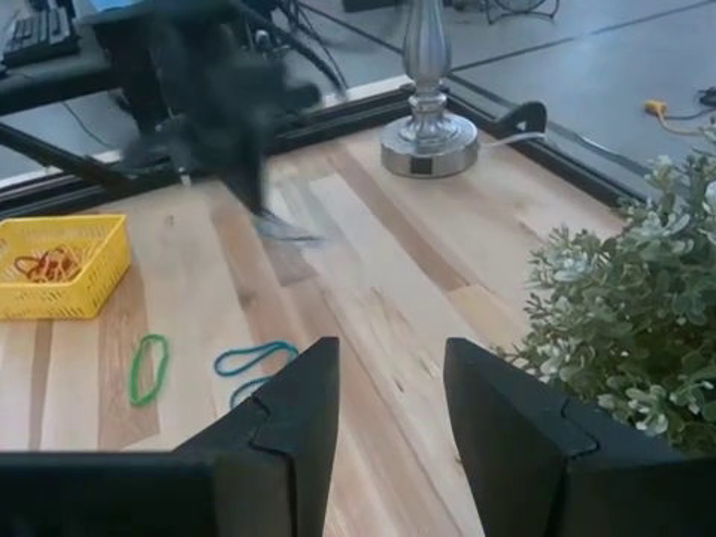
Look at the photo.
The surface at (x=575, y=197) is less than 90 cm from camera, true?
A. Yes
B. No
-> A
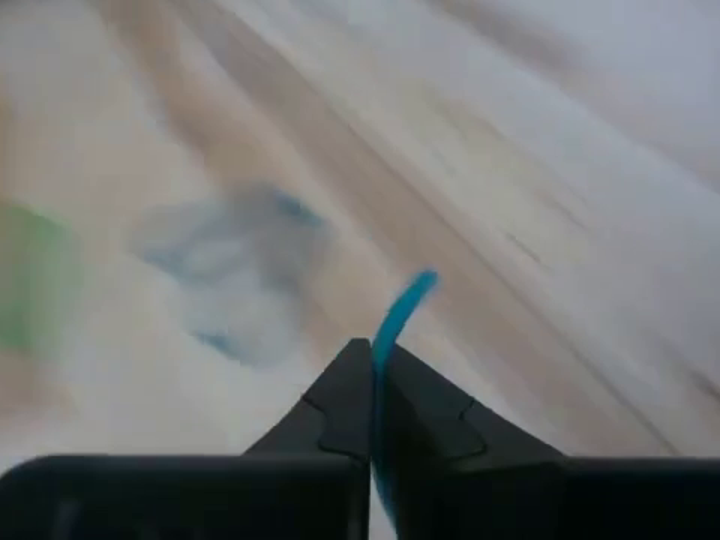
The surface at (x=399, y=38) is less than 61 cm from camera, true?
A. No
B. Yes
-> B
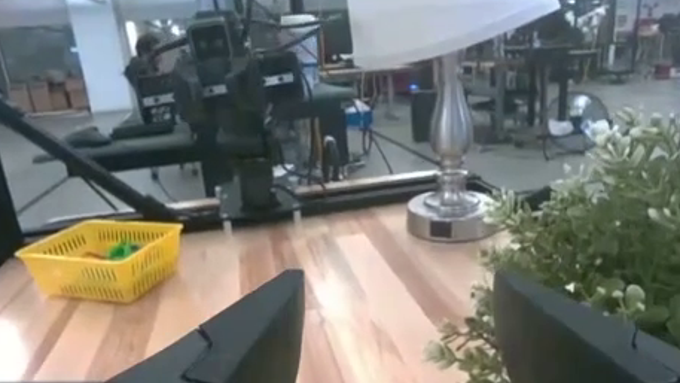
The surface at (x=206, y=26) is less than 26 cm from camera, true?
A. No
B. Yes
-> A
